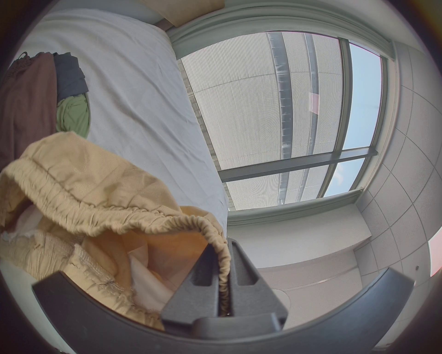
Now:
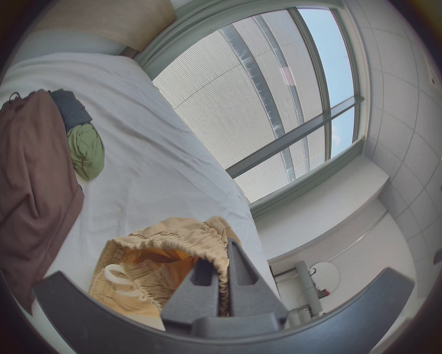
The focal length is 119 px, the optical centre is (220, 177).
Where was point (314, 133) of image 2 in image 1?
[317, 168]
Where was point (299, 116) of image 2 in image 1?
[310, 144]
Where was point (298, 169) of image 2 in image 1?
[290, 193]
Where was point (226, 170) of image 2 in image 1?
[219, 172]
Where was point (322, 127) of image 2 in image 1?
[327, 166]
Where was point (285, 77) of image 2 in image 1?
[311, 103]
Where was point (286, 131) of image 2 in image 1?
[292, 154]
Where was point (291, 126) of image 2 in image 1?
[299, 152]
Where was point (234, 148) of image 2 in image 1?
[236, 153]
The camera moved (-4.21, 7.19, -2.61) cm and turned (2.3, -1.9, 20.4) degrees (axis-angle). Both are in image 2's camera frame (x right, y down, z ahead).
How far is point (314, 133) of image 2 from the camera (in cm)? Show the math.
Same point in image 1: (317, 168)
Lens distortion: too large to triangulate
Depth ≈ 136.2 cm
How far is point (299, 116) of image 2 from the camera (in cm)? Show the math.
Same point in image 1: (310, 144)
Lens distortion: too large to triangulate
Depth ≈ 125.4 cm
